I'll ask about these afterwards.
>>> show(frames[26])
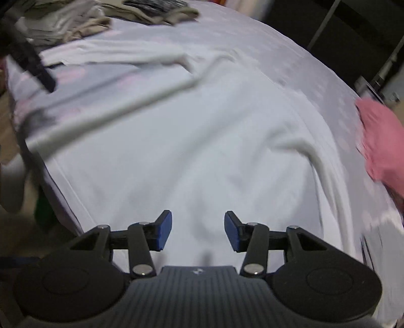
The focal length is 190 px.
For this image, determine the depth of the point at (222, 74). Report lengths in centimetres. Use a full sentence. From where the picture was taken, the point at (222, 74) is about 48.3 cm away.
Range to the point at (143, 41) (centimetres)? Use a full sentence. Judging by eye, the point at (143, 41) is 49.0 cm from the camera.
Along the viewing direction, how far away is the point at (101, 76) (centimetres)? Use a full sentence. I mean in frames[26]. The point at (101, 76) appears at a camera distance of 35.9 cm.
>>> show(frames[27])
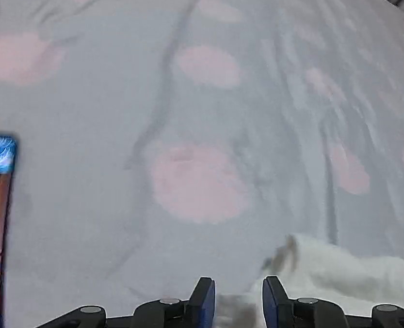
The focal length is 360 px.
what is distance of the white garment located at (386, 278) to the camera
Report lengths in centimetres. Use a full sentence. The white garment located at (386, 278) has a depth from the camera of 22.8 cm.
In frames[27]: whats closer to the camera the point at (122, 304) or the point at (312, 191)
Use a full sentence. Of the two, the point at (122, 304) and the point at (312, 191), the one nearest the camera is the point at (122, 304).
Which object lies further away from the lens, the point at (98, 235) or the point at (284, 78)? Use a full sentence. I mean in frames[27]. Looking at the point at (98, 235) and the point at (284, 78), the one further back is the point at (284, 78).
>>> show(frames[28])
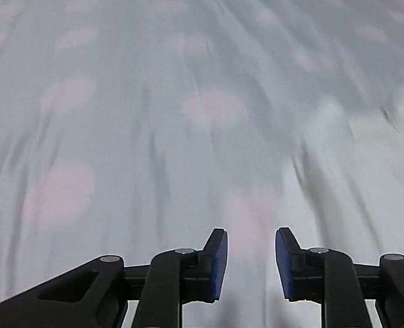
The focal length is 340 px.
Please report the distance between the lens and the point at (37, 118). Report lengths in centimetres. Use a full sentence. The range from the camera to the point at (37, 118) is 35.9 cm.
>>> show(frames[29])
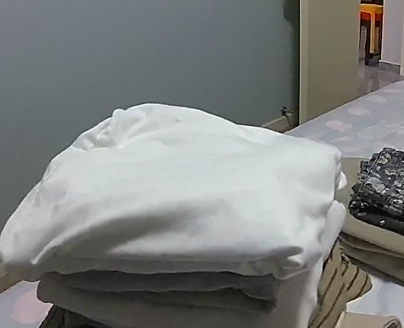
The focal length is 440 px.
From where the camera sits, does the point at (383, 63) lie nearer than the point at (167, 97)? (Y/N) N
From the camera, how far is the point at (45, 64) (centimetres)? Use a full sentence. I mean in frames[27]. Measured from the camera, the point at (45, 64) is 27.4 cm away.
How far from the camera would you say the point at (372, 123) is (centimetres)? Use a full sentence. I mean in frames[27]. Relative to the camera, the point at (372, 123) sits at a depth of 46.3 cm.
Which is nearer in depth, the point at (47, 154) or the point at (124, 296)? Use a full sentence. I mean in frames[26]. Of the point at (47, 154) and the point at (124, 296), the shallower in depth is the point at (124, 296).
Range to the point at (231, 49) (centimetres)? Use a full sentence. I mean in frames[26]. Looking through the camera, the point at (231, 49) is about 59.9 cm away.
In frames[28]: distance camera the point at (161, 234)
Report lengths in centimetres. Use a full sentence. From where the picture was taken, the point at (161, 234) is about 26.7 cm away.
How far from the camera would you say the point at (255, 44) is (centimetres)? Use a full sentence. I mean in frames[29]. The estimated depth of the point at (255, 44) from the camera is 209.1 cm.
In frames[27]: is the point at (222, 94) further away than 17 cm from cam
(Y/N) Y
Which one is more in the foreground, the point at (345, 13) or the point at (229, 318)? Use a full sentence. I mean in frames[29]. Comparing the point at (345, 13) and the point at (229, 318), the smaller distance from the camera belongs to the point at (229, 318).
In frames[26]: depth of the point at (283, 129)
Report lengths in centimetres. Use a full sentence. Seen from the camera, the point at (283, 129) lies at a depth of 42.0 cm.
